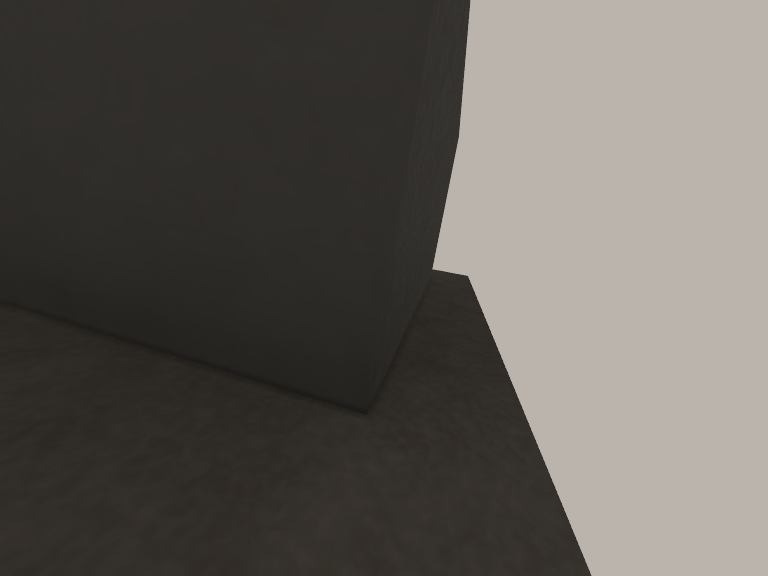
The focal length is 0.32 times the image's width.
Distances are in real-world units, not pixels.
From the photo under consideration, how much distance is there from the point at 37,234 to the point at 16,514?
1.504 m

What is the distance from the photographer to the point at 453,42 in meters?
1.495

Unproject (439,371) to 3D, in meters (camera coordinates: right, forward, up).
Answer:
(0.339, 1.682, -0.510)

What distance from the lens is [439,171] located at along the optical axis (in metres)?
2.298

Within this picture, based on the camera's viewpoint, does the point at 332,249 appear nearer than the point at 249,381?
Yes

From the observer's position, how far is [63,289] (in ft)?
4.934

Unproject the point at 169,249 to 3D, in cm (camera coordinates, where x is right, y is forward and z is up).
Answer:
(-100.2, 128.6, 18.0)

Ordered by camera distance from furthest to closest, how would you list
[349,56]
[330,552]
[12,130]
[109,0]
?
[12,130] → [109,0] → [349,56] → [330,552]

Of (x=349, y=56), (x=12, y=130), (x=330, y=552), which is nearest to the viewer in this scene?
(x=330, y=552)

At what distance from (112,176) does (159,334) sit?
0.775 meters

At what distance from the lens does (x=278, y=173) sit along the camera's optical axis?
3.577ft

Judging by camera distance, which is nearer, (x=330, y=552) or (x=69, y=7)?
(x=330, y=552)

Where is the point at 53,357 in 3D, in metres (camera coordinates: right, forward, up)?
(-1.496, 1.246, -0.315)

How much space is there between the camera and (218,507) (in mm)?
753

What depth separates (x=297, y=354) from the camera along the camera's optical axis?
123.0 centimetres

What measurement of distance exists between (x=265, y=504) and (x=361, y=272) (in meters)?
0.781

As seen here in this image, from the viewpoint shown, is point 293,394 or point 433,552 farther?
point 293,394

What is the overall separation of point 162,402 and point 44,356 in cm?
69.1

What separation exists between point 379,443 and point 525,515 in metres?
0.516

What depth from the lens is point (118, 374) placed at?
1.205 m

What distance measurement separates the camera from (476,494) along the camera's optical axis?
91.4 centimetres

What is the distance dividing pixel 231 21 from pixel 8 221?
1.682 meters

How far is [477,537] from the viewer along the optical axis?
783mm
